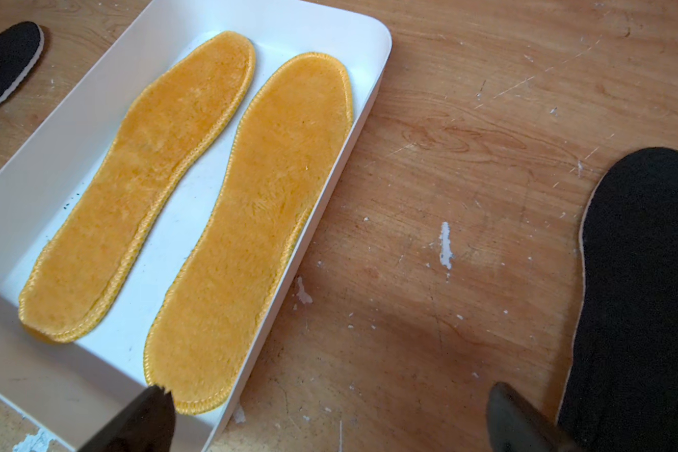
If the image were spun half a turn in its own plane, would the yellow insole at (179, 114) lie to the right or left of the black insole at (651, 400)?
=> right
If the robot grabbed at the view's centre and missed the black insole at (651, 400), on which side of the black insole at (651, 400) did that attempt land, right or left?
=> left
